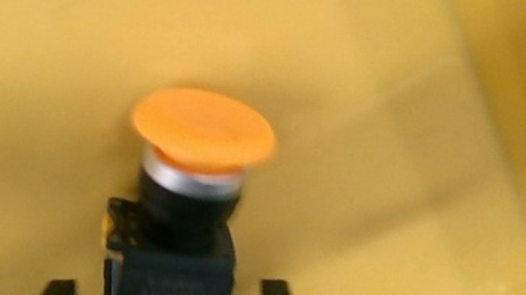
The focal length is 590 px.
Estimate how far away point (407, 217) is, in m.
0.20
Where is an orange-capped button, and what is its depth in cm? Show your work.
Position in the image: (205, 132)
Opposite edges: (132, 114), (273, 150)
Span in the image = √((273 − 132)² + (150 − 114)²) = 146 px
True span ≈ 3.8 cm
Depth = focal length × true span ÷ span in the image = 590 × 3.8 ÷ 146 = 15.4 cm
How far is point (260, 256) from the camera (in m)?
0.20
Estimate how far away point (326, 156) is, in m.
0.19
